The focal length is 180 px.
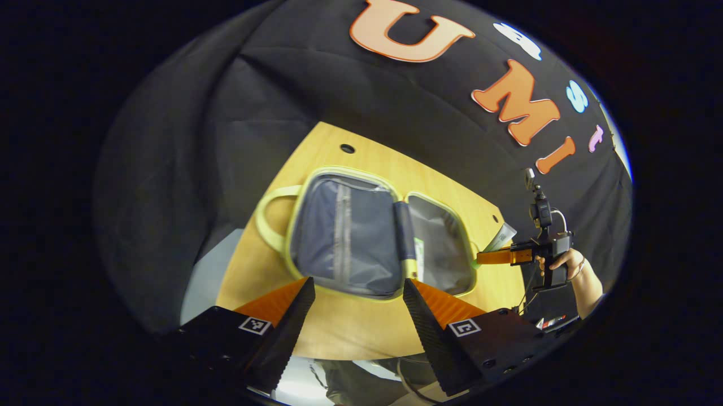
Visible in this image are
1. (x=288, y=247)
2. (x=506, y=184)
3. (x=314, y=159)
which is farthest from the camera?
(x=506, y=184)

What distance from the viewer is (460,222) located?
19.02 inches

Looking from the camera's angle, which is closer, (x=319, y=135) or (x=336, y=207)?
(x=336, y=207)

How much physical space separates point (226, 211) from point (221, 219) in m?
0.07

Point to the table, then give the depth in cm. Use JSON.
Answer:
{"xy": [351, 332], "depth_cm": 23.2}

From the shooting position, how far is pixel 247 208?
2.695 feet

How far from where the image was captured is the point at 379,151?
684 millimetres

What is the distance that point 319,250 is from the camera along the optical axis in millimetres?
292

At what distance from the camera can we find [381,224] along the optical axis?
14.96 inches

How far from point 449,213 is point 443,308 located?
477 mm

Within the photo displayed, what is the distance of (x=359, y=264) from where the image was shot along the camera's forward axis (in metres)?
0.30

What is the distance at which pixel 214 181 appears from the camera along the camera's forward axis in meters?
0.58

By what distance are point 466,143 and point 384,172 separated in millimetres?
371

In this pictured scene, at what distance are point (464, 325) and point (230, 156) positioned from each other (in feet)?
2.65

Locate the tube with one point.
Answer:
(499, 238)

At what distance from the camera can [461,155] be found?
649 mm

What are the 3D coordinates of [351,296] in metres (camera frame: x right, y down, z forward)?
(-0.013, 0.157, 0.246)

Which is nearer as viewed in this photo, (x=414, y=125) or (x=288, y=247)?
(x=288, y=247)

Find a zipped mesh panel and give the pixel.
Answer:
(339,237)

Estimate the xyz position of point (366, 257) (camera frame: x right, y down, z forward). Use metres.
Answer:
(0.011, 0.106, 0.316)
